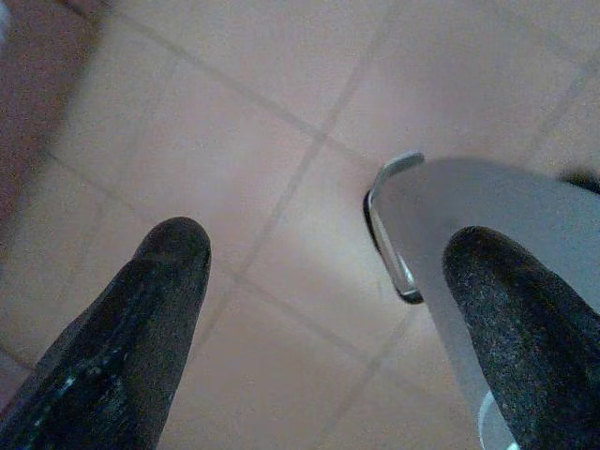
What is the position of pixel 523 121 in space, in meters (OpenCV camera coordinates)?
(0.324, -0.151, 0.559)

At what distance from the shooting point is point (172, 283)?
73 mm

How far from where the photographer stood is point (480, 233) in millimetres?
95

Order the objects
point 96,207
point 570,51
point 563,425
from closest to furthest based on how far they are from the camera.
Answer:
point 563,425 < point 570,51 < point 96,207

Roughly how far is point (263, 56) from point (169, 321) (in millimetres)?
612

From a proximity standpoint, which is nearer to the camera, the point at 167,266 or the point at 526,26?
the point at 167,266

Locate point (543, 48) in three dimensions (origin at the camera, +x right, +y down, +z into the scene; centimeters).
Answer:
(34.5, -25.3, 54.6)

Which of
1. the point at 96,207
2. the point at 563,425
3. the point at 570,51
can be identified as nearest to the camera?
the point at 563,425

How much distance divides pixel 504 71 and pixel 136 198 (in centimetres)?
63.8

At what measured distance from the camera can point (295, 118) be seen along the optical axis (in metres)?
0.620

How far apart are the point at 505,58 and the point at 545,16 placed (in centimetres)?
7.2

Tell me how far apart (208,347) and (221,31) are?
561mm

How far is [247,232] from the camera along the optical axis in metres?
0.669

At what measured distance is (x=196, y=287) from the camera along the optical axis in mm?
89

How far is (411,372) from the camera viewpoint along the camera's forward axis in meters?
0.665

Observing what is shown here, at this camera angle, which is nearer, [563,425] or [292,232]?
[563,425]

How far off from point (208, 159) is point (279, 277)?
0.237 meters

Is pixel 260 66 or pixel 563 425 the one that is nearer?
pixel 563 425

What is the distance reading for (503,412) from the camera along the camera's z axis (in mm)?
79

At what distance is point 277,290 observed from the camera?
26.87 inches

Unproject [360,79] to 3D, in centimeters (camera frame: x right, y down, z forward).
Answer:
(8.9, -22.5, 59.2)

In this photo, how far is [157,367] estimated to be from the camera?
0.068m

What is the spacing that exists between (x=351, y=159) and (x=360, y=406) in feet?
1.463
